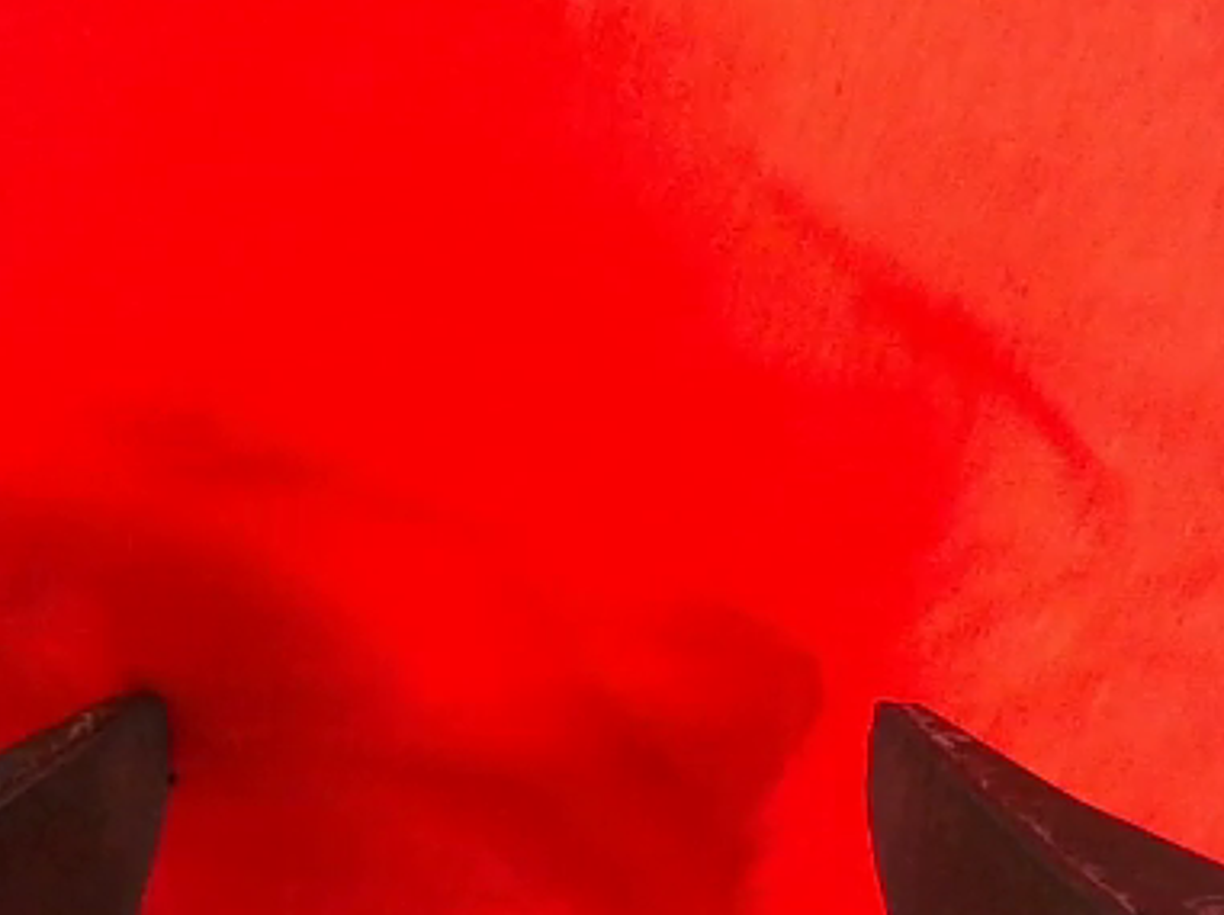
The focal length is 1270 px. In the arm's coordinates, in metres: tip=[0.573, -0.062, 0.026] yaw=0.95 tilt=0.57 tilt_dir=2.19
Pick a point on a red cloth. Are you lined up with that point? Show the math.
Red cloth: pixel (615, 287)
Spot straight below the gripper: (500, 708)
Gap right in the image ≈ 0.013 m
Gap up in the image ≈ 0.050 m
Image right, in the arm's axes = (cos(yaw), sin(yaw)) = (cos(0.95), sin(0.95)) = (0.582, 0.813)
Image up, in the arm's axes = (-sin(yaw), cos(yaw)) = (-0.813, 0.582)
Move = gap right × image right + gap up × image up = 0.013 × (0.582, 0.813) + 0.050 × (-0.813, 0.582) = (-0.033, 0.040) m
Goal = tip + move = (0.573, -0.062) + (-0.033, 0.040) = (0.540, -0.022) m
Distance to move = √((-0.033)² + 0.040²) = 0.052 m
Lined up (within 0.02 m)? 0.052 ≥ 0.02, so no
